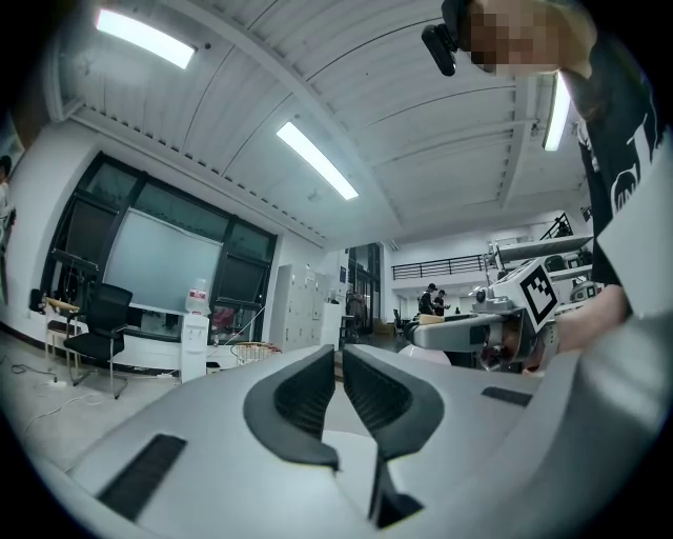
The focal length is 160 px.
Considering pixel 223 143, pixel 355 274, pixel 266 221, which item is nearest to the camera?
pixel 223 143

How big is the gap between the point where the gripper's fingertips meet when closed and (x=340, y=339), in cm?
436.7

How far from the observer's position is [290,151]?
164.5 cm

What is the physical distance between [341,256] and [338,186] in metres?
2.90

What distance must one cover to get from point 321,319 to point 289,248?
1527 millimetres

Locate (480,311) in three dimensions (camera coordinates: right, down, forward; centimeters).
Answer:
(19.6, 5.7, 17.2)

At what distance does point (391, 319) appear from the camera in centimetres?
647.7

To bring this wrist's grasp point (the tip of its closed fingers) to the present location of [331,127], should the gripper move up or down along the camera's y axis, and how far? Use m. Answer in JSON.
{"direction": "up", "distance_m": 1.378}

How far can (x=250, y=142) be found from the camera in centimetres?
147.6

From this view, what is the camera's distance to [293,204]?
8.775ft

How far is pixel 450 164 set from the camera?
1.57m

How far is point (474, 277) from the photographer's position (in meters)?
5.66

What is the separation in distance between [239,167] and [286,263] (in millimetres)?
1832

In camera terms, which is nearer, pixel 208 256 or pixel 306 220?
pixel 208 256

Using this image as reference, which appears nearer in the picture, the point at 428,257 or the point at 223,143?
the point at 223,143

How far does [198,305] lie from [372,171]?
2.73 meters

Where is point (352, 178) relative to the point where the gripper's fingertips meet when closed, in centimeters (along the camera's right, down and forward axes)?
(20.6, -132.8, 192.7)

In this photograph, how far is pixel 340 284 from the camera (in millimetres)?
4389

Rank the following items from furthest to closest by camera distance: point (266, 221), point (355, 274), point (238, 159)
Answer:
point (355, 274), point (266, 221), point (238, 159)

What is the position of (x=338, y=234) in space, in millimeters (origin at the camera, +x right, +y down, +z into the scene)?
(15, -826, 3639)

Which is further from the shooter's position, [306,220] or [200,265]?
[306,220]

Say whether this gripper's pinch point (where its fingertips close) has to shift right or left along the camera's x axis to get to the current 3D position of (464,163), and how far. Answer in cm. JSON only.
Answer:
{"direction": "right", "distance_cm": 161.9}

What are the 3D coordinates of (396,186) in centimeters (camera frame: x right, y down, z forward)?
(88.3, -123.2, 212.9)

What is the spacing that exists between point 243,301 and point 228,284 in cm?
38.6

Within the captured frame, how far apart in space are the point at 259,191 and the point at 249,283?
63.92 inches

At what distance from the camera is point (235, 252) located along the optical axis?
2452 mm

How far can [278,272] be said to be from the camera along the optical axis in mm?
2744
